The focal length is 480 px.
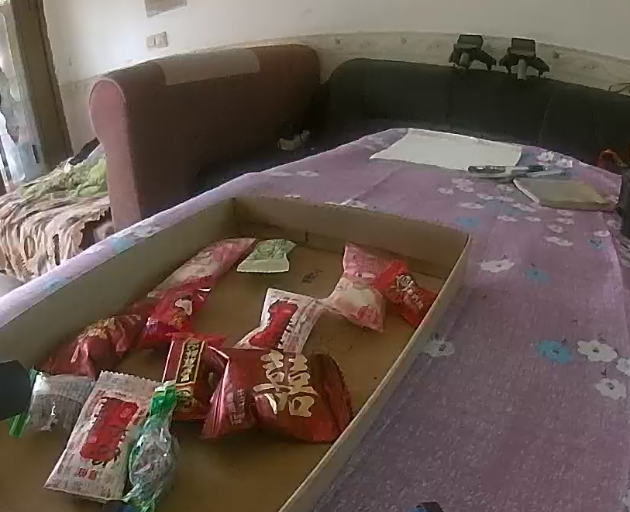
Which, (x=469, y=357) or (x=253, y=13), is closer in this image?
(x=469, y=357)

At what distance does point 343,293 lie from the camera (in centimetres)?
27.9

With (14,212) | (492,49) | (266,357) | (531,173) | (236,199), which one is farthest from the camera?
(14,212)

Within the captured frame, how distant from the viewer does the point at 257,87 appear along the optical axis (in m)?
1.684

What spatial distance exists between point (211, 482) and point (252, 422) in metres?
0.031

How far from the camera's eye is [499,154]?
2.219 feet

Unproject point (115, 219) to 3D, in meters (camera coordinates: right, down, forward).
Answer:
(-0.663, -0.149, 1.526)

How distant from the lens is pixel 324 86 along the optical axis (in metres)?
1.881

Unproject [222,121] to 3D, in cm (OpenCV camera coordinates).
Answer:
(-30.3, -47.2, 158.2)

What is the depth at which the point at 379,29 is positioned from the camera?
1830mm

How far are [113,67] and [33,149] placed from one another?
0.839 m

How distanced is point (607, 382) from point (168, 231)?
0.315m

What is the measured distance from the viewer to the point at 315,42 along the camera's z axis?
2.002 m

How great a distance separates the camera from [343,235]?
0.365 m

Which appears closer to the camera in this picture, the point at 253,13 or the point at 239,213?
the point at 239,213

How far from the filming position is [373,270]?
1.015 ft

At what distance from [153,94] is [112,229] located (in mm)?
516
